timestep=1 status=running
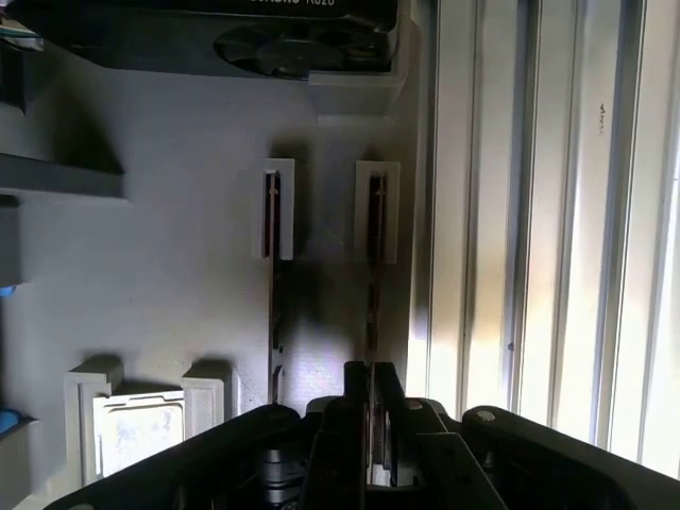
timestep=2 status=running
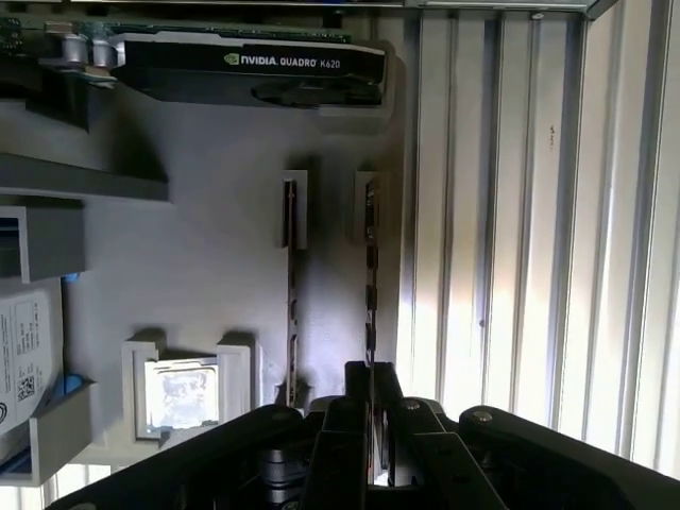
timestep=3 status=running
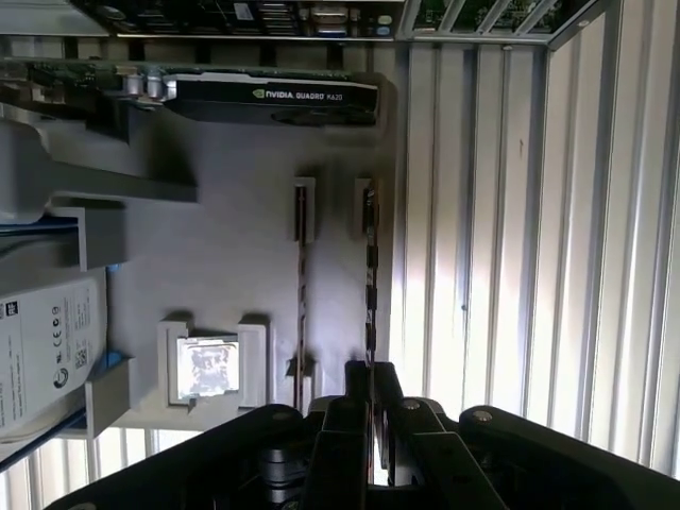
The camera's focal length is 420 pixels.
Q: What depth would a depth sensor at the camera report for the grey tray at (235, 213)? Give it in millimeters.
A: 247 millimetres.
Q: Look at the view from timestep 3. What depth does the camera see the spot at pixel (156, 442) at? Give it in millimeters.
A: 272 millimetres.
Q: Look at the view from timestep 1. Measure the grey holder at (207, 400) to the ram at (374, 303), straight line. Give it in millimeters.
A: 77 millimetres.
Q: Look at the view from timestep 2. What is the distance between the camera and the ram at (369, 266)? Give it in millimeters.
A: 206 millimetres.
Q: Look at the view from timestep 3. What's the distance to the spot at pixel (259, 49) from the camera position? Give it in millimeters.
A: 243 millimetres.
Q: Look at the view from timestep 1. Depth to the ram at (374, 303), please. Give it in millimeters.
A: 169 millimetres.
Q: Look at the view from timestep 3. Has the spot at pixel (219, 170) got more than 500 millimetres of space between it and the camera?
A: No.
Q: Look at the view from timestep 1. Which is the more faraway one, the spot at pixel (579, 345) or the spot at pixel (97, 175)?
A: The spot at pixel (579, 345).
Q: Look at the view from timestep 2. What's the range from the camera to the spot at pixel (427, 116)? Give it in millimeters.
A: 208 millimetres.
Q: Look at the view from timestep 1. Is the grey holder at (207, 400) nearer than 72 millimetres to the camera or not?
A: No.
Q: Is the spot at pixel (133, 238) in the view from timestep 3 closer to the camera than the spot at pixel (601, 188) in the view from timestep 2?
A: No.
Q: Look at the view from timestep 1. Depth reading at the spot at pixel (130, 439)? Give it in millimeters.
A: 170 millimetres.
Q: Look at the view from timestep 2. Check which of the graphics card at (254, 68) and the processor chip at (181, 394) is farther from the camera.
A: The processor chip.
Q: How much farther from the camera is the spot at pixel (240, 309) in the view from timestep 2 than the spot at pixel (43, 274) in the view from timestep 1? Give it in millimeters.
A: 41 millimetres.
